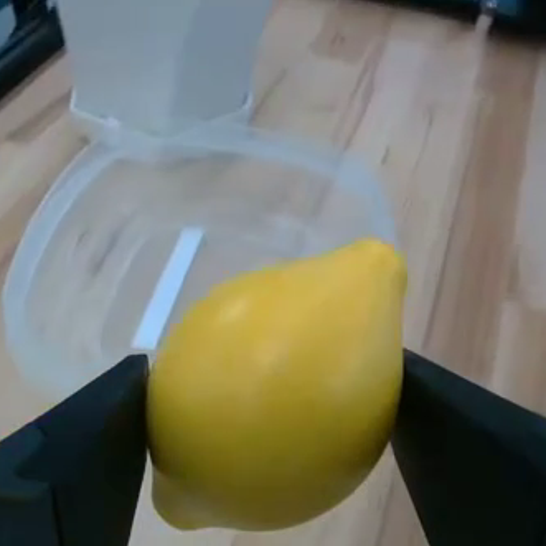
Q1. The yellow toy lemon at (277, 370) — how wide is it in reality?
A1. Just about 4.2 centimetres.

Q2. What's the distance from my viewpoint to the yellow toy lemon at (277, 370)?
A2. Around 8.2 centimetres.

